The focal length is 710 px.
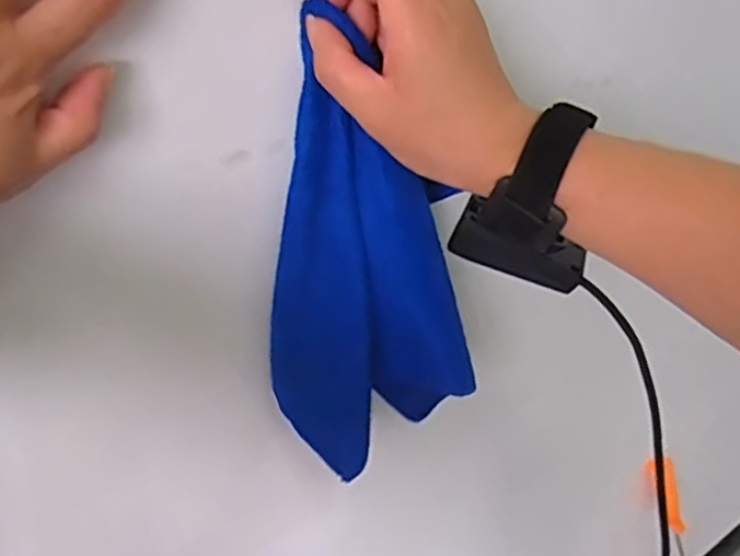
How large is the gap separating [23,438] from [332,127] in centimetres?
21.5

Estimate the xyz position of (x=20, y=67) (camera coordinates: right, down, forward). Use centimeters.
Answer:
(-12.2, -7.3, 24.7)

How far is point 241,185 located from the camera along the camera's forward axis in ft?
1.18

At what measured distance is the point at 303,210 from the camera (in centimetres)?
36.5

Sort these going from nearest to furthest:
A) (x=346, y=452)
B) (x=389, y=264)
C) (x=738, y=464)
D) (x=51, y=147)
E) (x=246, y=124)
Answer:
(x=51, y=147) < (x=246, y=124) < (x=389, y=264) < (x=346, y=452) < (x=738, y=464)

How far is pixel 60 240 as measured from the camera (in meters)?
0.32

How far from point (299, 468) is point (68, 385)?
178mm

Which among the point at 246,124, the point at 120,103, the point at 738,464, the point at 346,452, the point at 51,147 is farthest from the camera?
the point at 738,464

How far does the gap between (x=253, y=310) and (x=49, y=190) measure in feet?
0.44

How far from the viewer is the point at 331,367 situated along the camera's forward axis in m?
0.41

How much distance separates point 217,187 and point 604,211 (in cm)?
18.5

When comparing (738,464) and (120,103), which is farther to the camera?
(738,464)

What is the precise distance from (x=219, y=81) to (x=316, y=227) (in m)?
0.09

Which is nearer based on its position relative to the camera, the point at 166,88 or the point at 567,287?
the point at 166,88

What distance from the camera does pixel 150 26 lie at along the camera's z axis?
29.6 centimetres

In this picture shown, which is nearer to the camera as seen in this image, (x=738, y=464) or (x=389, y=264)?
(x=389, y=264)

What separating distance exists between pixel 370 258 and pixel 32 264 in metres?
0.16

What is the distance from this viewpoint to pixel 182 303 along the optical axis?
0.38 meters

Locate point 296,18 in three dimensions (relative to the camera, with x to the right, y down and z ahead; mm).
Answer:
(-35, -123, 334)

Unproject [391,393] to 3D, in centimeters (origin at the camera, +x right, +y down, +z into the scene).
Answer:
(1.4, 7.3, 44.6)

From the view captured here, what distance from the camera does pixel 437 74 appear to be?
11.69 inches

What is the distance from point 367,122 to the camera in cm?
32.4

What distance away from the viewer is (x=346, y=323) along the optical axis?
397 mm
